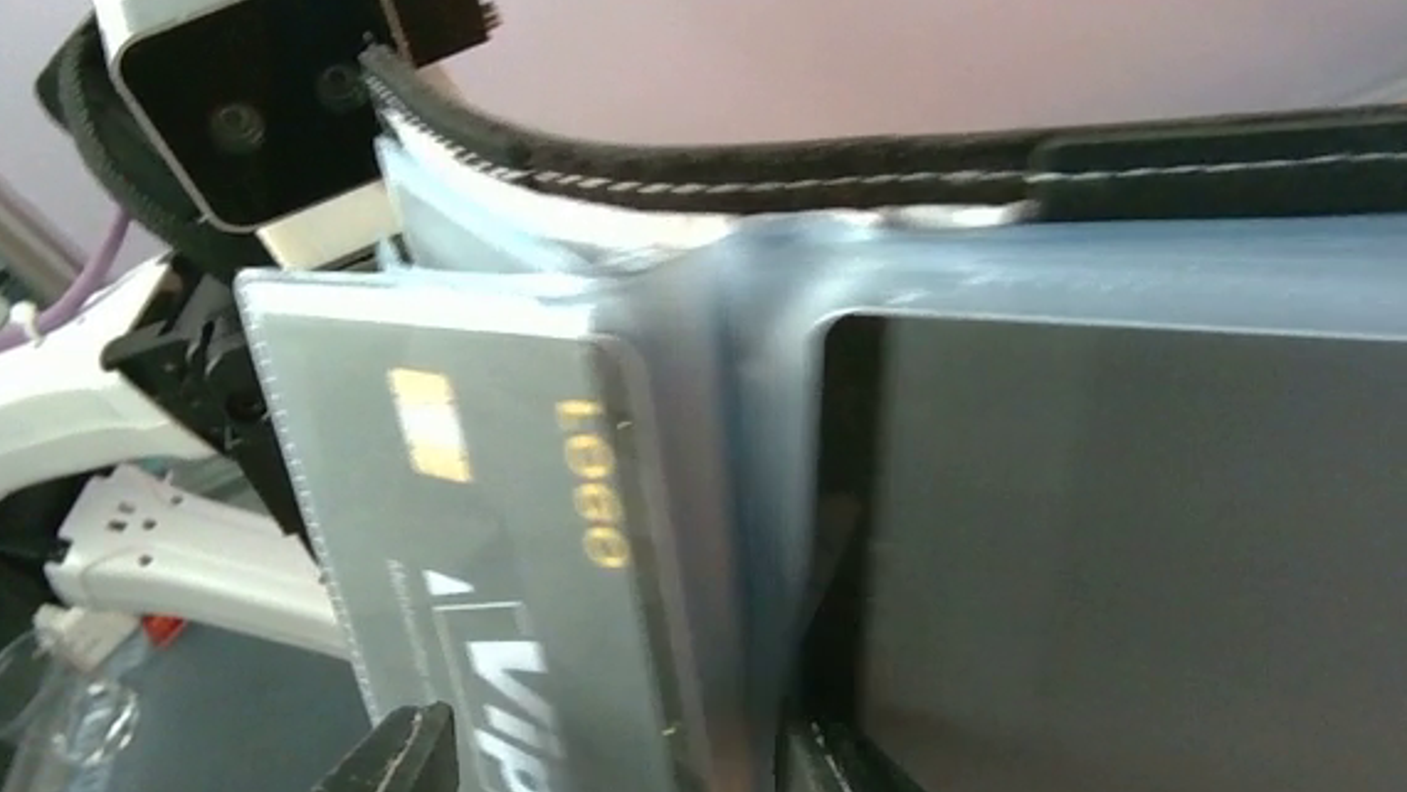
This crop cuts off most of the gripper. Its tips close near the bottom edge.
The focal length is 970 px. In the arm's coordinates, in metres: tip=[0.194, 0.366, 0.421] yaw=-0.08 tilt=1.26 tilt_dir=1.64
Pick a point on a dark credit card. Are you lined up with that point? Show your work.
Dark credit card: at (494, 568)
Where the gripper would land if lowered vertically: below the image
Error right in the image ≈ -0.005 m
Error up in the image ≈ 0.013 m
Image right, in the arm's axes = (cos(yaw), sin(yaw)) = (cos(-0.08), sin(-0.08)) = (0.997, -0.080)
Image up, in the arm's axes = (-sin(yaw), cos(yaw)) = (0.080, 0.997)
Move = error right × image right + error up × image up = -0.005 × (0.997, -0.080) + 0.013 × (0.080, 0.997) = (-0.004, 0.013) m
New position = tip + move = (0.194, 0.366) + (-0.004, 0.013) = (0.190, 0.379) m
Distance to move = √((-0.004)² + 0.013²) = 0.014 m
Lined up (within 0.02 m)? 0.014 < 0.02, so yes
